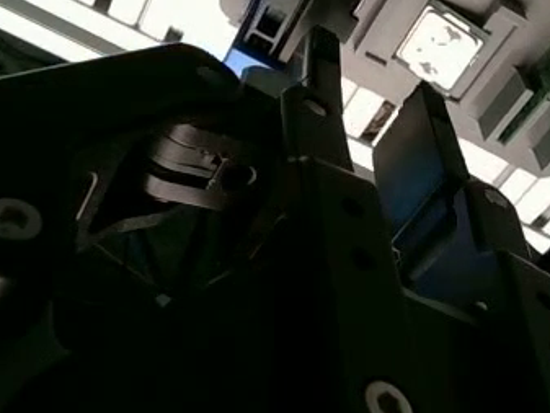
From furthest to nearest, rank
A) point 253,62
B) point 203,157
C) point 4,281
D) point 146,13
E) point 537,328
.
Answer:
point 146,13 → point 253,62 → point 203,157 → point 537,328 → point 4,281

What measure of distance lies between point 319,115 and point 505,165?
277 millimetres

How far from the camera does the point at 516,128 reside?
12.16 inches

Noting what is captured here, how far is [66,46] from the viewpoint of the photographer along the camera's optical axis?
0.346 meters

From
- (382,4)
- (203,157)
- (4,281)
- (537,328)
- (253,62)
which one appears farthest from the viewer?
(382,4)

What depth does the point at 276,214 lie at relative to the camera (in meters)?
0.101

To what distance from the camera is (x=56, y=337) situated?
0.249ft

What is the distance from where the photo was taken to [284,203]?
0.098 m

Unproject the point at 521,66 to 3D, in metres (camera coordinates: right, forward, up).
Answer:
(0.125, 0.315, 0.071)

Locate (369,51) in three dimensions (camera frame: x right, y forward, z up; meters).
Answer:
(0.047, 0.309, 0.076)

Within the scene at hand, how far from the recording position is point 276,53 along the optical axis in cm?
16.8

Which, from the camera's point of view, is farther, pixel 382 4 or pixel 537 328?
pixel 382 4

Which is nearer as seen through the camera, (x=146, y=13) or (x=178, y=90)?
(x=178, y=90)

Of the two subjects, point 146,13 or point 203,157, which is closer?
point 203,157

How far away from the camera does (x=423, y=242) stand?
128 mm

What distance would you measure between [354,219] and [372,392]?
0.028 meters

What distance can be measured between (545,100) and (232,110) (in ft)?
0.767

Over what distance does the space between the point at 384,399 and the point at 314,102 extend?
61 millimetres

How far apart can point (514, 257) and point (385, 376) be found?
0.043 metres

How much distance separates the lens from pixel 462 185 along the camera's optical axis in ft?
0.409

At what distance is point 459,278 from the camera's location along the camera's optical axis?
0.367ft

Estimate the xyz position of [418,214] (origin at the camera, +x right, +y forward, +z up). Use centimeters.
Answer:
(2.9, 13.1, -0.2)

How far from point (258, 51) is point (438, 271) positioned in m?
0.080
